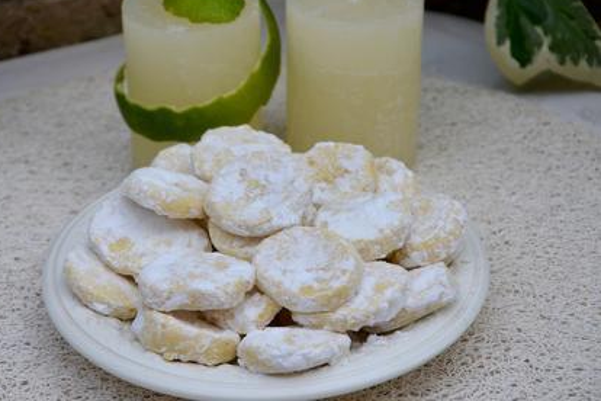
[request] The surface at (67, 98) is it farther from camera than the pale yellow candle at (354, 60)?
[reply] yep
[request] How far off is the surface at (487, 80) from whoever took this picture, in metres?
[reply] Looks like 0.823 metres.
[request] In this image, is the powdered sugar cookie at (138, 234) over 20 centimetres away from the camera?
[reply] yep
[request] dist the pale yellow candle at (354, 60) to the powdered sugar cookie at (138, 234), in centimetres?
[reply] About 14.2 centimetres apart.
